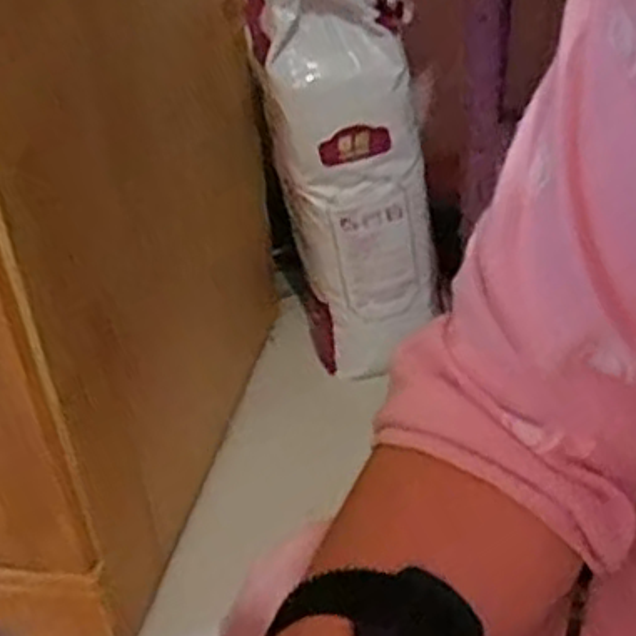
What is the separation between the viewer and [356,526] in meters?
0.34

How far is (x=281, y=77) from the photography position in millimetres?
1021

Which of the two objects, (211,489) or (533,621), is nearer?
(533,621)

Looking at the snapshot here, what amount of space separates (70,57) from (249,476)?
49.9 cm

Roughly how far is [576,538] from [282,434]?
2.839 ft

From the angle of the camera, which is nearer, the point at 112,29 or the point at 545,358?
the point at 545,358

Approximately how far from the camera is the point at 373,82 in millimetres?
1033

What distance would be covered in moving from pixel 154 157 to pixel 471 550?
97.0 cm

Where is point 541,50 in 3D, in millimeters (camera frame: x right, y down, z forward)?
(182, -217, 788)

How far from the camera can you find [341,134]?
105.1cm

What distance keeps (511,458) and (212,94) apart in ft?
3.29

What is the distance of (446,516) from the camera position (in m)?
0.34

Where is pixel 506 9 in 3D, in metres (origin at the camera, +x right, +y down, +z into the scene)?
(0.149, -0.242, 0.766)

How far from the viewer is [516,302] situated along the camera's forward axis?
1.096ft

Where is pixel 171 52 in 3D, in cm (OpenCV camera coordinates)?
(-16.7, -30.4, 115.0)

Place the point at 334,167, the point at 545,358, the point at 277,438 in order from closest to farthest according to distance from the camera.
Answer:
the point at 545,358
the point at 334,167
the point at 277,438

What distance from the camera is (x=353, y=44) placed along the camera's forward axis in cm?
102.0

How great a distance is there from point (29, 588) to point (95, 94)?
0.52 meters

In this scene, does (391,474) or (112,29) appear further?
(112,29)

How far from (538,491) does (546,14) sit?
1.773 feet

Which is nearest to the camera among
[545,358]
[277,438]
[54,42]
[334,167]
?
[545,358]

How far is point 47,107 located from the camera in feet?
3.33

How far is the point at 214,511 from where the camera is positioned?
112.1 centimetres
